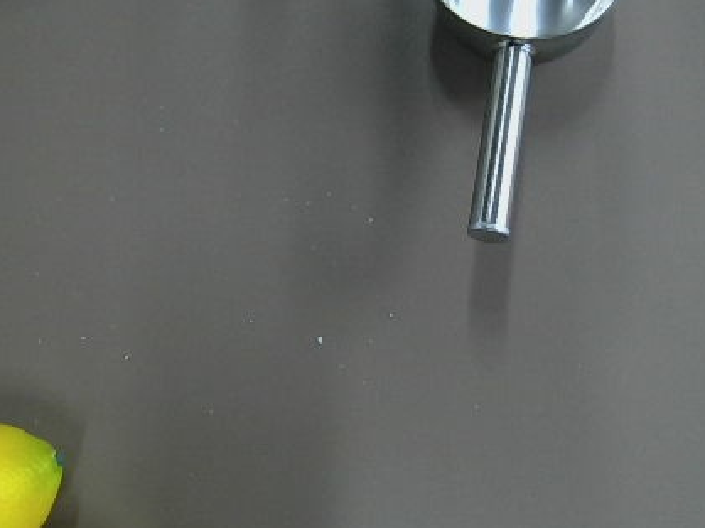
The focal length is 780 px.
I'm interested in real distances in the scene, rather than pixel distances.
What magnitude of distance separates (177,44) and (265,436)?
0.694ft

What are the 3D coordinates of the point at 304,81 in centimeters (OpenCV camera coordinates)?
(-2.5, -9.7, 41.4)

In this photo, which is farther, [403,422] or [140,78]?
[140,78]

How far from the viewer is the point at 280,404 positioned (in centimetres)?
39.0

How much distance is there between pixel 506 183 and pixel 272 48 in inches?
6.18

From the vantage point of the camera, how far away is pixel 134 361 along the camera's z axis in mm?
400

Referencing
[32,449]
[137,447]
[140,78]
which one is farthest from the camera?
[140,78]

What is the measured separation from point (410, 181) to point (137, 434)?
0.610 feet

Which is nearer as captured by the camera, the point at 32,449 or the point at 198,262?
the point at 32,449

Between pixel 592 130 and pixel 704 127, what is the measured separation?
0.057 meters

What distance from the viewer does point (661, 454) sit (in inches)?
14.53

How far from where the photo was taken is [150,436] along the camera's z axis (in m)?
0.394

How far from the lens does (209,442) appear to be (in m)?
0.391

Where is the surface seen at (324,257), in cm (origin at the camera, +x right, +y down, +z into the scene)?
(-1.4, -0.3, 39.9)

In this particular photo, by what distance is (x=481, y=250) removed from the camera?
1.285ft

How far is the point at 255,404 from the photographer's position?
1.284 ft

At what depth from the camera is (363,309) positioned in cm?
39.3

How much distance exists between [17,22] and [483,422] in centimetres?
32.7

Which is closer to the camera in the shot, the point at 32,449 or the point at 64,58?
the point at 32,449

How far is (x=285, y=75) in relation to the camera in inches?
16.36

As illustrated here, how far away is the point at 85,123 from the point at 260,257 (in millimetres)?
119

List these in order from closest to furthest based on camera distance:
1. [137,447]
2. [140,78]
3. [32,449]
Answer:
[32,449] → [137,447] → [140,78]

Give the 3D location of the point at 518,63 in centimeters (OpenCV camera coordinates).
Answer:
(7.7, -9.4, 35.8)
